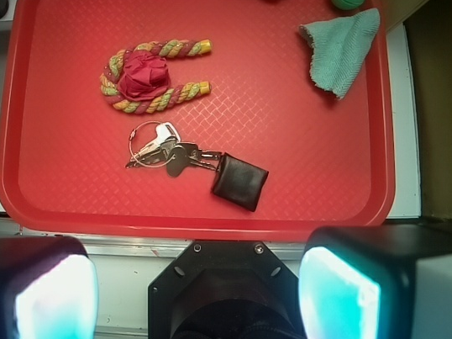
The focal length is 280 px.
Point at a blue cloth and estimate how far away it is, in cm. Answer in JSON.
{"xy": [344, 50], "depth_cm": 27.8}
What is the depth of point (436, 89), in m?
0.267
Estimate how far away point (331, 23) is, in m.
0.285
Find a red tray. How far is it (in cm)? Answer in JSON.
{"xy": [58, 200], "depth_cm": 29.0}
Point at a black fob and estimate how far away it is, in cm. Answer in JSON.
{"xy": [239, 181], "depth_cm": 26.8}
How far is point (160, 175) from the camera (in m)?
0.287
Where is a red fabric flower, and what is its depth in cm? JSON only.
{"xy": [143, 74], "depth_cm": 27.8}
